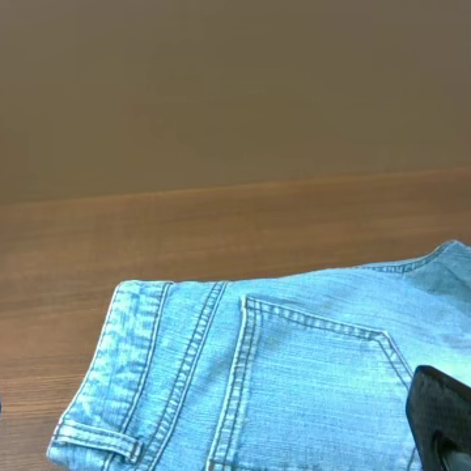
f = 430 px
How far does the denim sit to either side of the jaws?
=> 3 cm to the right
